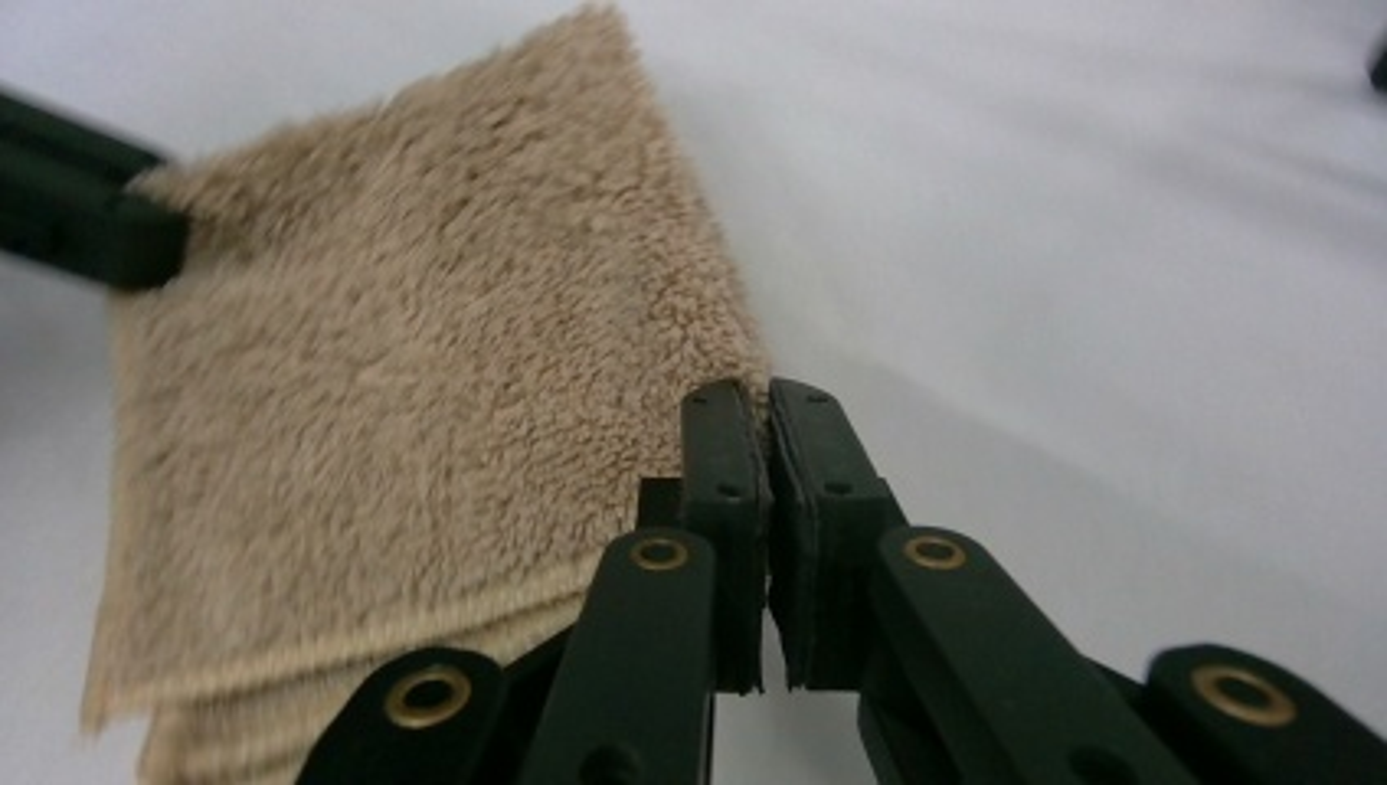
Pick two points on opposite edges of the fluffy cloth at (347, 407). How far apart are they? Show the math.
Physical span: about 12.3 cm
Opposite edges: (116, 507), (720, 248)
Span in pixels = sqrt((720 - 116)^2 + (507 - 248)^2) = 657 px
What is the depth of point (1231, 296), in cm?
13.3
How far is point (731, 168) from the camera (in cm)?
17.2
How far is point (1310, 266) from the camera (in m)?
0.13
